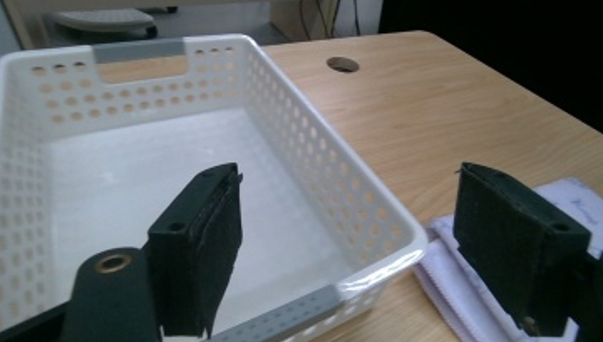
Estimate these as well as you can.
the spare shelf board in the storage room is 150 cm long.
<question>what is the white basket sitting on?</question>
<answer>it's sitting on a wooden table.</answer>
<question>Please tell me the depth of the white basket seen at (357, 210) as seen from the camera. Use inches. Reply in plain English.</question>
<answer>The white basket seen at (357, 210) lies at roughly 9.9 inches from the camera.</answer>
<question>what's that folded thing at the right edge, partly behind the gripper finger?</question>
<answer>a folded pale purple cloth</answer>
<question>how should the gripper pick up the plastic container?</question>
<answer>grip it gently by the rim or a handle and lift it level so it doesn't tip.</answer>
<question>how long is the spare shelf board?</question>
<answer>the spare shelf board is 150 cm long.</answer>
